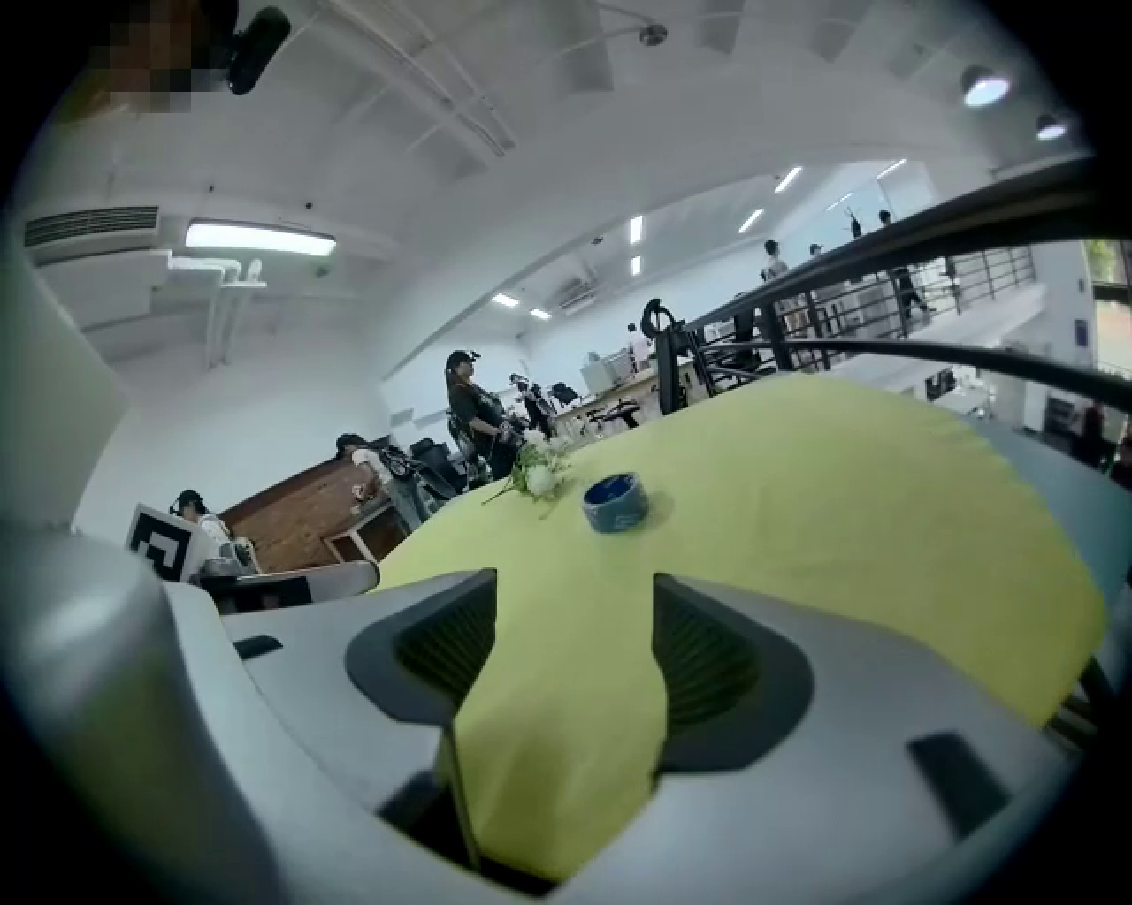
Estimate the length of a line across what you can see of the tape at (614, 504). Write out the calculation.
Actual size ≈ 8.3 cm
Edges: (587, 519), (644, 490)
Apparent size = √((644 - 587)² + (519 - 490)²) = 64 px
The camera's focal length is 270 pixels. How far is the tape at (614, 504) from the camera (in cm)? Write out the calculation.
Depth = focal length × actual size / apparent size = 270 × 8.3 / 64 = 35.0 cm
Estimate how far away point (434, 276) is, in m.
2.38
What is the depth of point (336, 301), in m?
2.46
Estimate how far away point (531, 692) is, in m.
0.17
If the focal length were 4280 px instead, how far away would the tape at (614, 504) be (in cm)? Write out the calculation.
Depth = focal length × actual size / apparent size = 4280 × 8.3 / 64 = 555.1 cm
